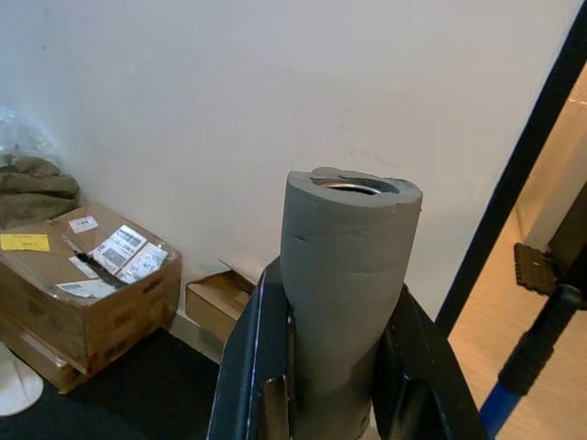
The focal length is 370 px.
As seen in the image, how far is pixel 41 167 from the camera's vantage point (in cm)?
101.9

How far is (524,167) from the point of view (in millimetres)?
593

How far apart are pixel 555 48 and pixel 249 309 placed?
653mm

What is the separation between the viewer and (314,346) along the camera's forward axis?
71 millimetres

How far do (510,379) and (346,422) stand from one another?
13.89 inches

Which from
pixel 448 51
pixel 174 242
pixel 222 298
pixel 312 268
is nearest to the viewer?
pixel 312 268

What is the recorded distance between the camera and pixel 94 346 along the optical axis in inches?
32.99

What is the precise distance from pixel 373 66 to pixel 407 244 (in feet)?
2.11

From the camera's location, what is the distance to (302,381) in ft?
0.24

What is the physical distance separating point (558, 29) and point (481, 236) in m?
0.33

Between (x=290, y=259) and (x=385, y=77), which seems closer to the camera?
(x=290, y=259)

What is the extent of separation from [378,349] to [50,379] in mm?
1075

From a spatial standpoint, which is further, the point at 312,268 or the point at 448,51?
the point at 448,51

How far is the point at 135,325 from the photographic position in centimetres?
92.8

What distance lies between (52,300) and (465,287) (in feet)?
2.81

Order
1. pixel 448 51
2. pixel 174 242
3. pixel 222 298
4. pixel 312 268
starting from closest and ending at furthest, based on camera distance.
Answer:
pixel 312 268
pixel 448 51
pixel 222 298
pixel 174 242

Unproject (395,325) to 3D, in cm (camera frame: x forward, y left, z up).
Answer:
(7.3, -2.0, -2.2)

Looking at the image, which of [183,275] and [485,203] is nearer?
[485,203]

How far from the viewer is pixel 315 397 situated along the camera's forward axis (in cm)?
7.3

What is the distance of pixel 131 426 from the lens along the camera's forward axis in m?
0.85

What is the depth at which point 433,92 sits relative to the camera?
616mm

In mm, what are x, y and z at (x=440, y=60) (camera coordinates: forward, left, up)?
(598, -238, 249)

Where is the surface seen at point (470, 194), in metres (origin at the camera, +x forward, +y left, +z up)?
(0.640, -0.305, 0.033)
